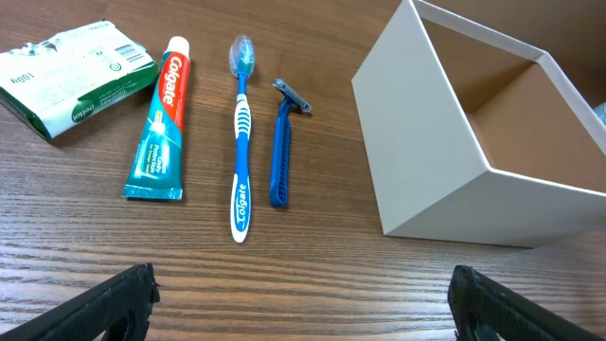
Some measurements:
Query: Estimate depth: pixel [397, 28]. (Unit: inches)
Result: It's 10.7 in away.
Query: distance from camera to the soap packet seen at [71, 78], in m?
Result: It's 0.189 m away.
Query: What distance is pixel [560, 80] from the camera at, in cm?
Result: The depth is 30.5 cm.
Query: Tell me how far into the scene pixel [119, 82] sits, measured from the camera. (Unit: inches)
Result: Roughly 8.1 in from the viewpoint.
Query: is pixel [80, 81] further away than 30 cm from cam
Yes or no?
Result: No.
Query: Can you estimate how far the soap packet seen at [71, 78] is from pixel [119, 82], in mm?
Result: Close to 26 mm.
